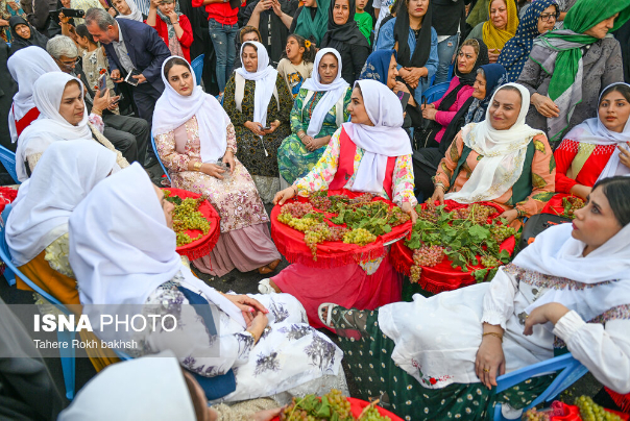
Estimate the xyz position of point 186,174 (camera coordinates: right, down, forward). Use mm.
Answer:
(-1205, -337, 3842)

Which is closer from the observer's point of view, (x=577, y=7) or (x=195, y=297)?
(x=195, y=297)

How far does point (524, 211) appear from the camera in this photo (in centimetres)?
306

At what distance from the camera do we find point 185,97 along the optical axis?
4012mm

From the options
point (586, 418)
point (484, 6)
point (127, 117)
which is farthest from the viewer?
point (484, 6)

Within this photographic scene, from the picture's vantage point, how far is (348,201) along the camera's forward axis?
298 centimetres

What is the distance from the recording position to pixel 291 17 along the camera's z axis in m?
6.62

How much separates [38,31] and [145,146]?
2.66m

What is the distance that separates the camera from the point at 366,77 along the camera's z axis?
15.0 feet

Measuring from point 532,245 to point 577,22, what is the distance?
2.55m

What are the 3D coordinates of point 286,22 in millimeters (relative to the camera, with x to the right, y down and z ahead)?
(-444, -2915, 6355)

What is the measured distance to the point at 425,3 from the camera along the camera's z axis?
4.75 m

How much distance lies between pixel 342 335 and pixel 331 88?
2980mm

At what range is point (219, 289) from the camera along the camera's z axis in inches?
141

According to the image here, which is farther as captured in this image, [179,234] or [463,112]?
[463,112]

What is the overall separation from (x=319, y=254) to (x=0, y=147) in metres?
3.26

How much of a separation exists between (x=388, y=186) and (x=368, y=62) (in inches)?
74.5

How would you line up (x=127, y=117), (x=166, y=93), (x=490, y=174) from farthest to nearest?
(x=127, y=117)
(x=166, y=93)
(x=490, y=174)

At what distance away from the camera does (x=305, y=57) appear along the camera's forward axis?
527cm

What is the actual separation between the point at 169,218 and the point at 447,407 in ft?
5.60

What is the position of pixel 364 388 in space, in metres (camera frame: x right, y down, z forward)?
(0.28, 1.02, 2.35)

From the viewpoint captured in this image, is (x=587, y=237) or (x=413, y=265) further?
(x=413, y=265)

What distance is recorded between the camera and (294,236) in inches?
100
